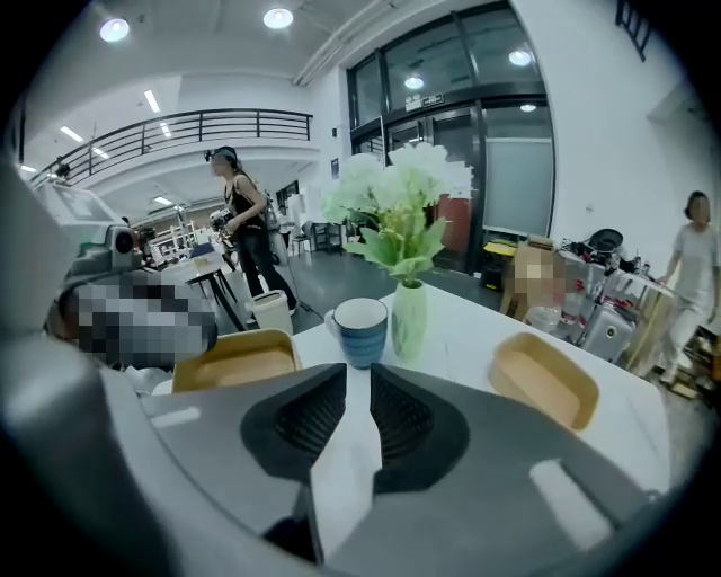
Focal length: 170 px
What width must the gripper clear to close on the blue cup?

6.1 centimeters.

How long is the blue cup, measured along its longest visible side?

10.7 centimeters.

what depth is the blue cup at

20.4 centimeters.

